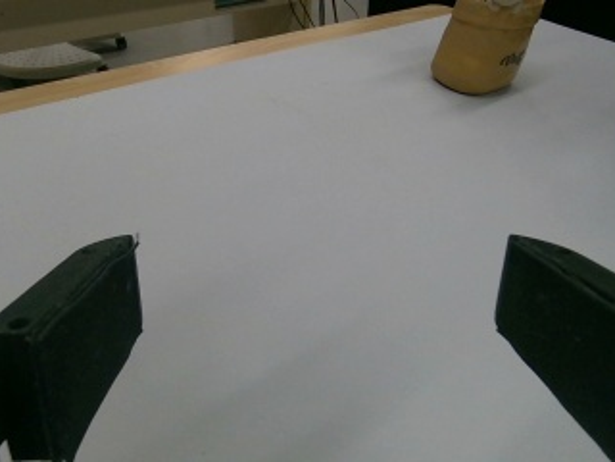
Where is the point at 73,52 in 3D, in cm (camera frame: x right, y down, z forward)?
(-96.3, -73.3, 164.0)

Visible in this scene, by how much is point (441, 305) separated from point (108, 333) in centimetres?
18.6

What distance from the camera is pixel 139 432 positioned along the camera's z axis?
16.6 cm

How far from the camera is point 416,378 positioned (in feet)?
0.640

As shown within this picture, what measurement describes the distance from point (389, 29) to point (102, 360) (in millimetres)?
559

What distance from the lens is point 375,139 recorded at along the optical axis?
34.3cm

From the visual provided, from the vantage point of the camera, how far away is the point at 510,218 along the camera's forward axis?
0.925 feet

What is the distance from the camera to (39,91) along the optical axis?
0.412m

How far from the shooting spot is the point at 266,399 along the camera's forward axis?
181 mm

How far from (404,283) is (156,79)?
0.317m

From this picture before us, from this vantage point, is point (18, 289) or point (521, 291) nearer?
point (521, 291)

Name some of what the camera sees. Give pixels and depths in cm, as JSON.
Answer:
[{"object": "pot", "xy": [485, 47], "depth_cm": 38.0}]

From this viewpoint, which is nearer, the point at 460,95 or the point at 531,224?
the point at 531,224

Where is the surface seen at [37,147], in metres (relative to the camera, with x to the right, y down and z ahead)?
(-0.210, -0.065, 0.307)

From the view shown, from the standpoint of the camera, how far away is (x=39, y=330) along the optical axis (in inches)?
2.28

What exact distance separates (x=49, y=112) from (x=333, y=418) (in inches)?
13.48

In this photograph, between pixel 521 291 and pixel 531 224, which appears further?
pixel 531 224

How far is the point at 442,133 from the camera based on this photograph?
35.6cm
